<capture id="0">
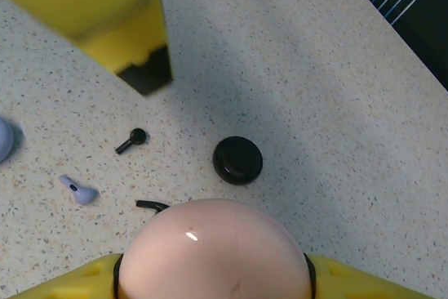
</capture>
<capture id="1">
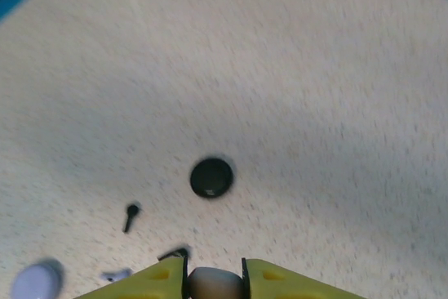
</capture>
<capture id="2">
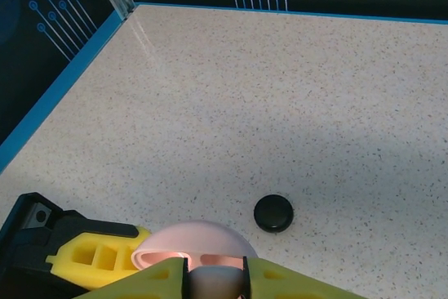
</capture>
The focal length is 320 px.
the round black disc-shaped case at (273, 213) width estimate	2 inches
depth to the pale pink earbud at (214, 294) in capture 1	3 inches
